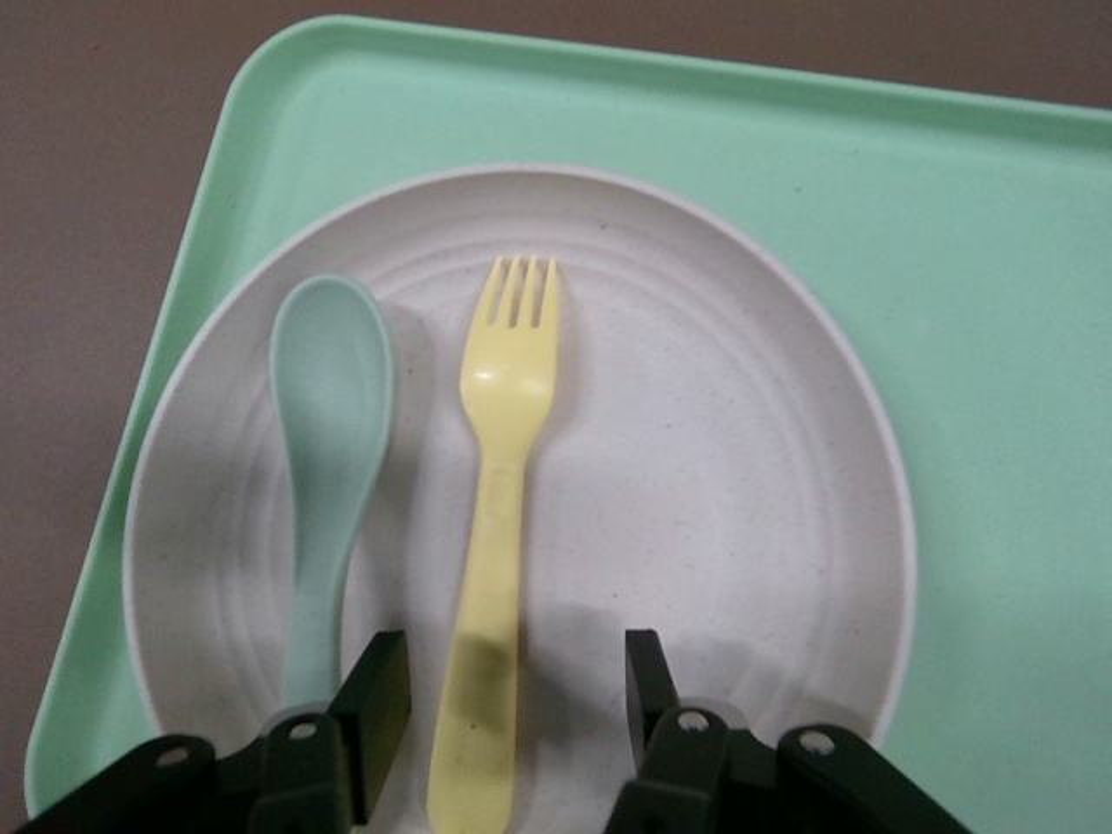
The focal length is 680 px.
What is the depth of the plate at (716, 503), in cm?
16.5
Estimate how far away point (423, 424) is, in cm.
18.4
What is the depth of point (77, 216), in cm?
21.9
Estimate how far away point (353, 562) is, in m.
0.181
